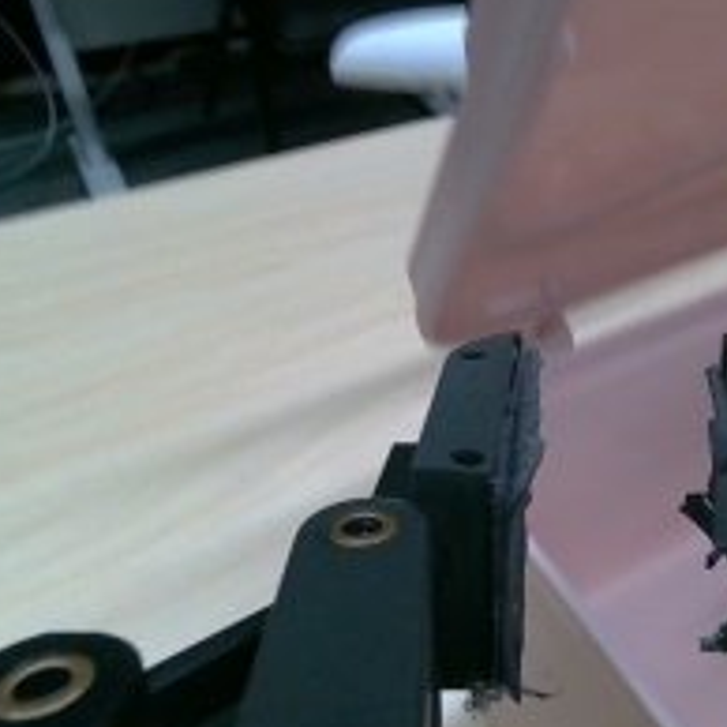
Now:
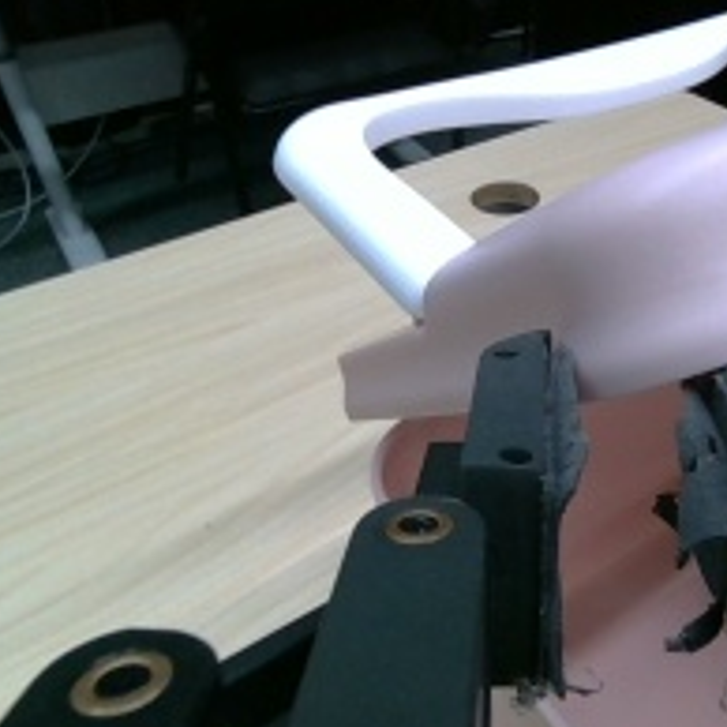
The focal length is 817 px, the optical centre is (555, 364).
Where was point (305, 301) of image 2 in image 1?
[350, 246]
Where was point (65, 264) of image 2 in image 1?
[86, 194]
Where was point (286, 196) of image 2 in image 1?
[314, 142]
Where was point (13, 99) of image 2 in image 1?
[42, 20]
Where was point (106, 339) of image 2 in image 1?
[139, 270]
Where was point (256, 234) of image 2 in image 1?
[299, 172]
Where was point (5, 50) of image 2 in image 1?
out of view
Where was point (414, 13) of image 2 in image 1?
out of view
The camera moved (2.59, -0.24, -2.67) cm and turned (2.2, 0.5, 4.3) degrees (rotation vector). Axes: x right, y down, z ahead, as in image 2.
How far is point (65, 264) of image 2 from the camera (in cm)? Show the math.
Match in image 1: (86, 194)
Lens distortion: small
Corrected for the turn = (86, 194) rotated by (-2.2, -0.5, -4.3) degrees = (69, 261)
Shift in x = 69 - 65 = 4 px, too small to triangulate
Estimated depth ~ 161.6 cm
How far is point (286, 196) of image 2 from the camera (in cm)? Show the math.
Match in image 1: (314, 142)
Lens distortion: small
Corrected for the turn = (314, 142) rotated by (-2.2, -0.5, -4.3) degrees = (294, 194)
Shift in x = 294 - 286 = 8 px, too small to triangulate
Estimated depth ~ 181.9 cm
